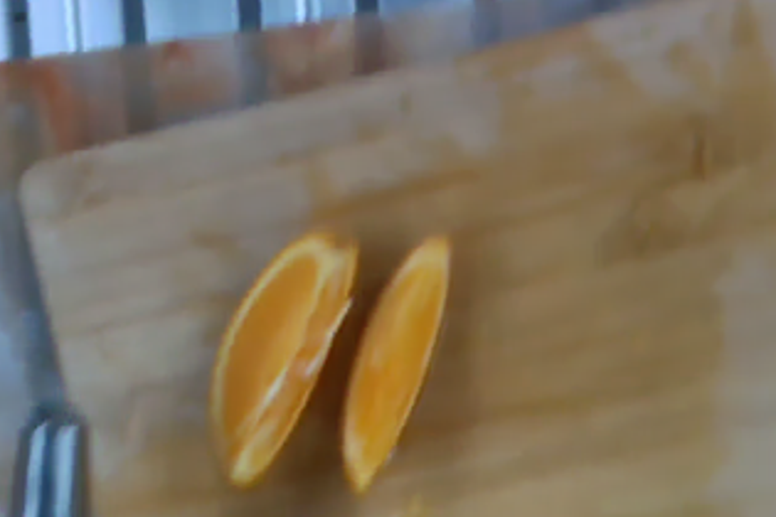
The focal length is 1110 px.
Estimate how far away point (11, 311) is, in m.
0.387
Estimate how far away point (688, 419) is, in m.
0.361
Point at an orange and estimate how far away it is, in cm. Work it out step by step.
Pixel: (291, 311)
Edge pixels: (224, 463), (325, 233)
Size in the image = sqrt((325 - 224)**2 + (463 - 233)**2) = 251 px
Actual size ~ 7.7 cm
Distance from the camera = focal length * actual size / size in the image = 1110 * 7.7 / 251 = 34.1 cm
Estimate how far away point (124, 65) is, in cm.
38.2
